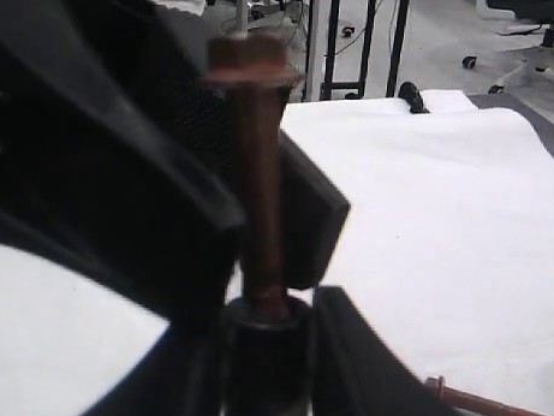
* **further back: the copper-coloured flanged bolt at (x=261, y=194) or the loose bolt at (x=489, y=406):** the loose bolt
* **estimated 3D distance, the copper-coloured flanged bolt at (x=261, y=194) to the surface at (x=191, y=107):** 0.045 m
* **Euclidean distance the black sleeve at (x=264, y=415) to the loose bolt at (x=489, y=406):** 0.293 m
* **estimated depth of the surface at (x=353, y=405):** 0.080 m
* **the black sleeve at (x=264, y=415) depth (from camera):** 0.107 m
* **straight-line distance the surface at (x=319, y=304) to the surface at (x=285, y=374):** 0.013 m
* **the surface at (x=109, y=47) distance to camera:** 0.156 m
